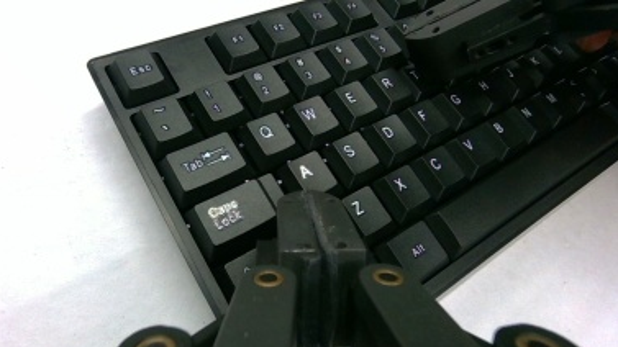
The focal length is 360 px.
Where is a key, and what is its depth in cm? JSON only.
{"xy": [205, 167], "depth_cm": 11.1}
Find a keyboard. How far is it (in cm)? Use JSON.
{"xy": [281, 102], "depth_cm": 12.8}
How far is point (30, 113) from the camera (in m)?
0.13
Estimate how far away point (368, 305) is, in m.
0.06
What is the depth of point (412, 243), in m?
0.12
